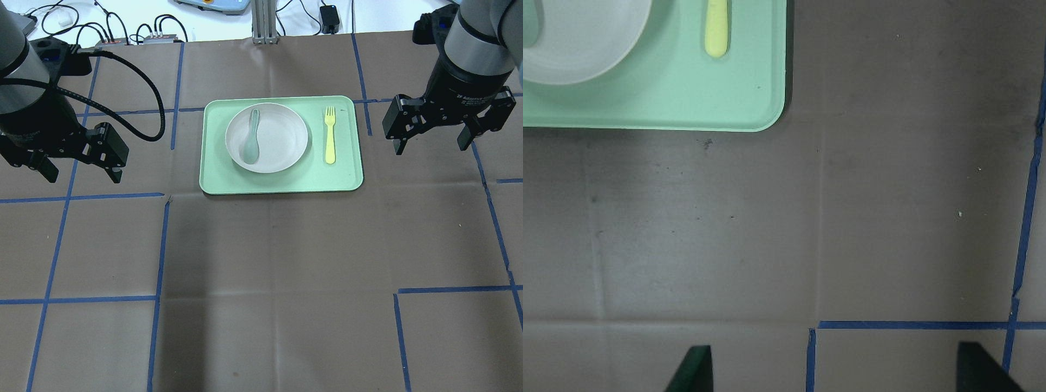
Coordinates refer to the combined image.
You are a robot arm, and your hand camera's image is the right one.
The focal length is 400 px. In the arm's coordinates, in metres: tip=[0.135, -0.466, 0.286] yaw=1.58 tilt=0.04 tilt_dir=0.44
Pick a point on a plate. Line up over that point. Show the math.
Plate: pixel (575, 44)
Going straight down, the gripper lands at: (809, 222)
Offset right in the image ≈ -0.229 m
Offset up in the image ≈ 0.189 m
Image right, in the arm's axes = (cos(yaw), sin(yaw)) = (cos(1.58), sin(1.58)) = (-0.009, 1.000)
Image up, in the arm's axes = (-sin(yaw), cos(yaw)) = (-1.000, -0.009)
Move = offset right × image right + offset up × image up = -0.229 × (-0.009, 1.000) + 0.189 × (-1.000, -0.009) = (-0.187, -0.231) m
New position = tip + move = (0.135, -0.466) + (-0.187, -0.231) = (-0.052, -0.697) m
Distance to move = √((-0.187)² + (-0.231)²) = 0.297 m
Lined up before the move (within 0.02 m)? 0.297 ≥ 0.02, so no
